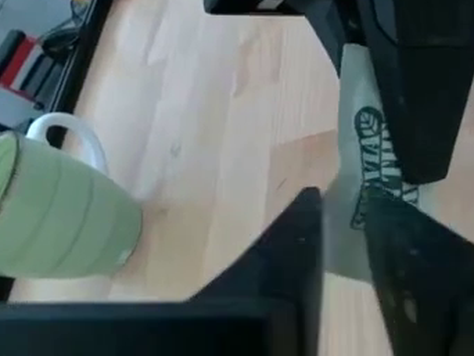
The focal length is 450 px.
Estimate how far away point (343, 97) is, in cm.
12.1
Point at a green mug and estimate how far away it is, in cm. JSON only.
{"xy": [42, 220], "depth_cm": 26.7}
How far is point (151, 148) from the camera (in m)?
0.377
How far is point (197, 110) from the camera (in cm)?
36.0
